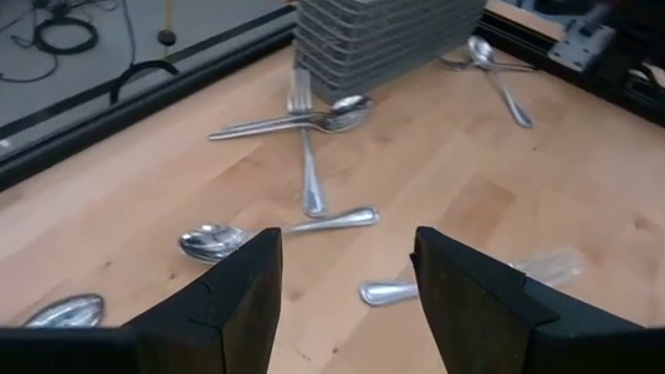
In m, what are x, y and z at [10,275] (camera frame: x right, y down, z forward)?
(-0.243, 0.067, 0.290)

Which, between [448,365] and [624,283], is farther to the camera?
[624,283]

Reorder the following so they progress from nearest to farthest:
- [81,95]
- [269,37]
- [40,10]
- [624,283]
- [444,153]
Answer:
[624,283] → [444,153] → [269,37] → [81,95] → [40,10]

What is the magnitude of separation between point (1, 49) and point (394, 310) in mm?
2327

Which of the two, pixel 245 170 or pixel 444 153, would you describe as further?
pixel 444 153

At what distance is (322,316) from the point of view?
0.315 meters

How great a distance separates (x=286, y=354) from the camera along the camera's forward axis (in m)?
0.291

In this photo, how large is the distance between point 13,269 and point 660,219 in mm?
621

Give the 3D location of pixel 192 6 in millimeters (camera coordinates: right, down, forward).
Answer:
(-849, -1087, 2359)

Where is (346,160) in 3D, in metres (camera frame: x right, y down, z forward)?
(0.014, -0.028, 0.430)

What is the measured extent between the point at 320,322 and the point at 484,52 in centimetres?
48.1

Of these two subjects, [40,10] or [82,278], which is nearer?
[82,278]

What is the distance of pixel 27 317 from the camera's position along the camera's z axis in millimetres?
274

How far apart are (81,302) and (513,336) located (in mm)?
313

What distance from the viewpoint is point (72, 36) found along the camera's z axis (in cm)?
196.5

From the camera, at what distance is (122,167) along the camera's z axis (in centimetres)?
37.3

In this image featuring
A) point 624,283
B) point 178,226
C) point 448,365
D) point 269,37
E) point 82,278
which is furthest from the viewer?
point 269,37

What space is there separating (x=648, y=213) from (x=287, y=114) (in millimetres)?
412

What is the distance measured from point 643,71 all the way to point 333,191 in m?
0.519

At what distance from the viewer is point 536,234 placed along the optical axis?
40.8 centimetres

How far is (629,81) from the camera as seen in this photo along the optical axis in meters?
0.592

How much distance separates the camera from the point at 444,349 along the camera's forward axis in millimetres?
91

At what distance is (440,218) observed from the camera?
40.1 centimetres
